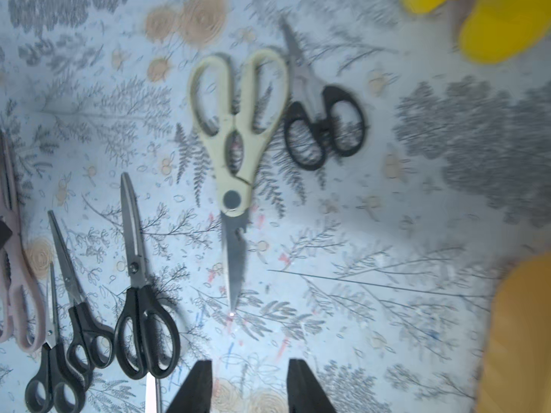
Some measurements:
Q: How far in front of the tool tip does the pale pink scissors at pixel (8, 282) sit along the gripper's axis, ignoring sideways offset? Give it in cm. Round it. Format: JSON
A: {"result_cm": 15}
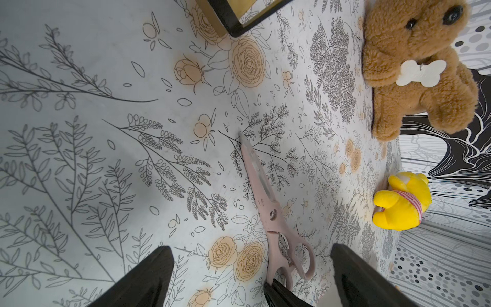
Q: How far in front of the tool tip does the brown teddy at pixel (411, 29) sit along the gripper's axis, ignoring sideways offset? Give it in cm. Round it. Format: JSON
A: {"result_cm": 22}
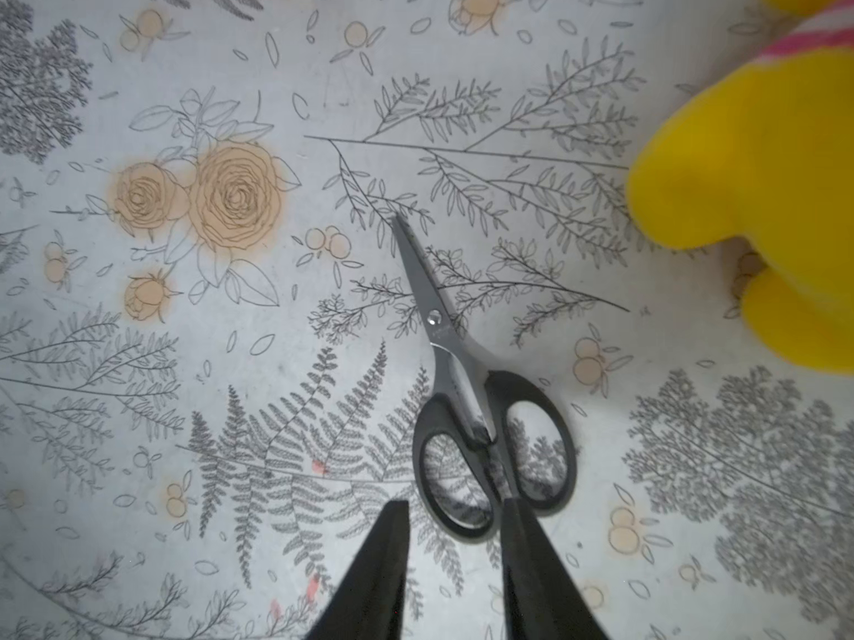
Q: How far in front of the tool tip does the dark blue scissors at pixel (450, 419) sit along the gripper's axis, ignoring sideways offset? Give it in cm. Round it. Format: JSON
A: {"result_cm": 4}
